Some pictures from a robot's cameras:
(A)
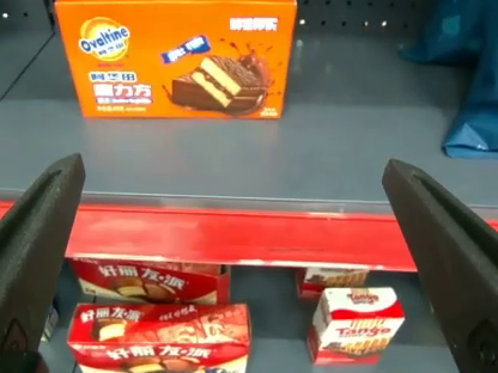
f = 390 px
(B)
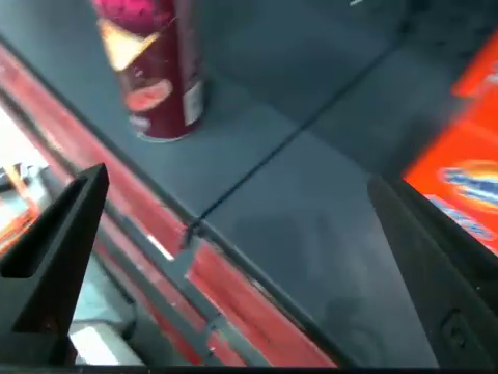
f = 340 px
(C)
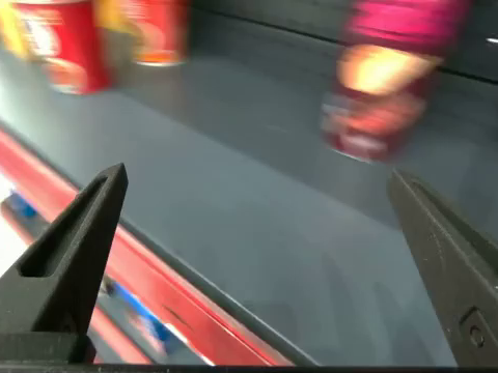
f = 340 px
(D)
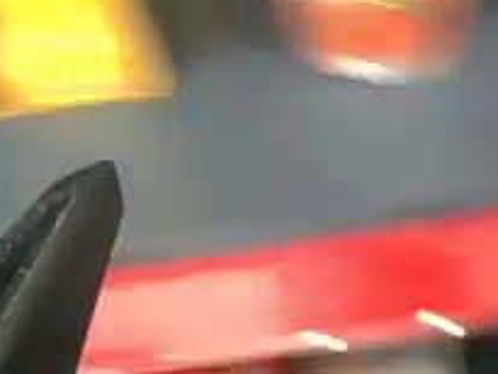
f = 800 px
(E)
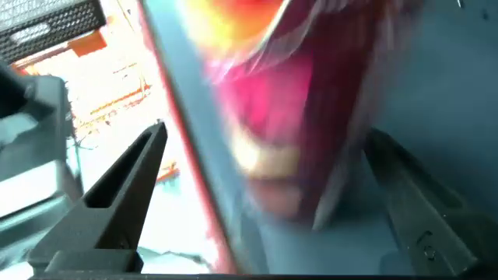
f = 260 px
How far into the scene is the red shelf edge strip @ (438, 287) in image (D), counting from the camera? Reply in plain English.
Close to 28 centimeters.
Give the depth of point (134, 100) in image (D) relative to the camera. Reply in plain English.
Estimated at 36 centimeters.
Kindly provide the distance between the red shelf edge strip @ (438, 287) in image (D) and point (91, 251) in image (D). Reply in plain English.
About 18 centimeters, straight-line.
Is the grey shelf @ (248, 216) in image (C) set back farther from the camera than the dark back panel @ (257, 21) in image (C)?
nope
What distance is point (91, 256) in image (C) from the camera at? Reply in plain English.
It's 9 centimeters away.
